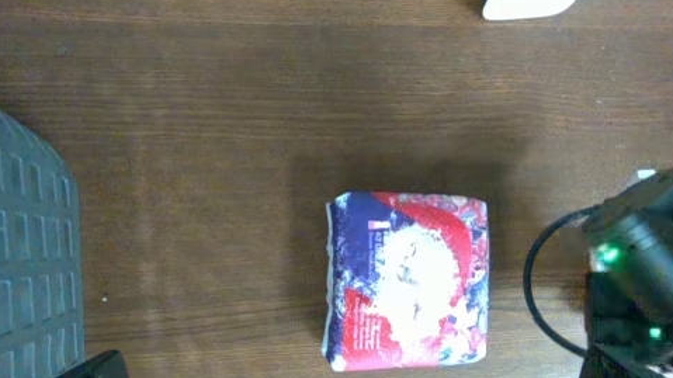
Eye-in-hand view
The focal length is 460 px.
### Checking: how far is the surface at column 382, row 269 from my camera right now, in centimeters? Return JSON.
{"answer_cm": 33.7}

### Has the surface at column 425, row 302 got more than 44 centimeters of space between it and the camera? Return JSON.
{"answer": false}

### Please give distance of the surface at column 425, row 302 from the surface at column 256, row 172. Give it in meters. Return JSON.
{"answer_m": 0.179}

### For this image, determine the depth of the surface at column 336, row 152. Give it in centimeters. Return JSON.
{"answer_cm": 40.7}

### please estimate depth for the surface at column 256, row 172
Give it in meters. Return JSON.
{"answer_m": 0.398}

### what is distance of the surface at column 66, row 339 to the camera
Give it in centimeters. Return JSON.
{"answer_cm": 32.4}

